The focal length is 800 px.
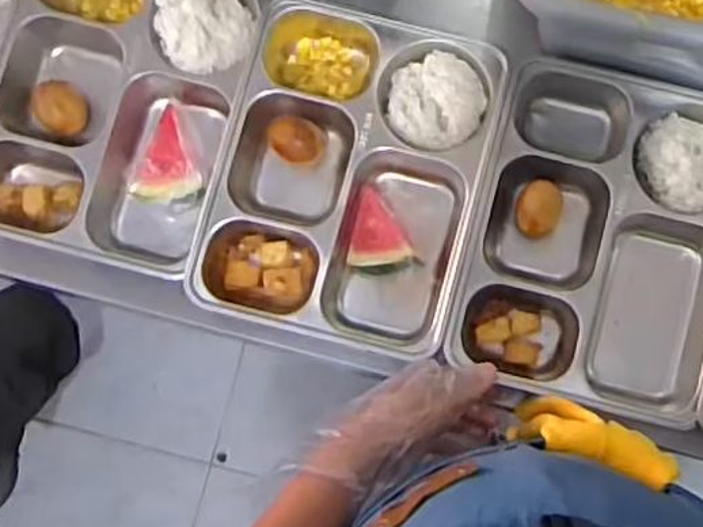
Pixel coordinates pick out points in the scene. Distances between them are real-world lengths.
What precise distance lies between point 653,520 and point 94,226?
1.700 ft

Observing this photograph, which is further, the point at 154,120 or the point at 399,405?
the point at 154,120

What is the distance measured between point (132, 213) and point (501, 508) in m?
0.436

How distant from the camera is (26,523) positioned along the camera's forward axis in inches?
60.56

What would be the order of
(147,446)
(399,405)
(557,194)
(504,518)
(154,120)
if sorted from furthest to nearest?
(147,446) > (154,120) > (557,194) > (399,405) > (504,518)

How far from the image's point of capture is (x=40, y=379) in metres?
1.367

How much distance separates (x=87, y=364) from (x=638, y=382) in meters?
1.186

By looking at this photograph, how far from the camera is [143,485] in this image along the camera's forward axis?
1541 millimetres

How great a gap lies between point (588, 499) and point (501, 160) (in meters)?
0.311

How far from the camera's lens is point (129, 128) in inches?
28.73

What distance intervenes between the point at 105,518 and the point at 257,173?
105.3 cm

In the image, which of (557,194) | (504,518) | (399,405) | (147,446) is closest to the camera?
(504,518)

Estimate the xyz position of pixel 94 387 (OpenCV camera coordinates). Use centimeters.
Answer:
(-48.6, 23.8, 160.4)

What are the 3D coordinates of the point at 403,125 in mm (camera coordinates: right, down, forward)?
(46, -120, 698)

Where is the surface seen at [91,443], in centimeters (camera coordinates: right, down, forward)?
(-47.0, 33.0, 153.3)

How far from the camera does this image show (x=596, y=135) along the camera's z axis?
702 mm

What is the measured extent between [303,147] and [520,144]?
0.189m

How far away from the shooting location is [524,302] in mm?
682

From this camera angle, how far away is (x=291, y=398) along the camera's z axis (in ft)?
5.172

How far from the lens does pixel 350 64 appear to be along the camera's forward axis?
73.5cm

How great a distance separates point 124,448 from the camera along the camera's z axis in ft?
5.025

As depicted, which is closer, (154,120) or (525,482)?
(525,482)

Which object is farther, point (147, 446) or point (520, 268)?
point (147, 446)
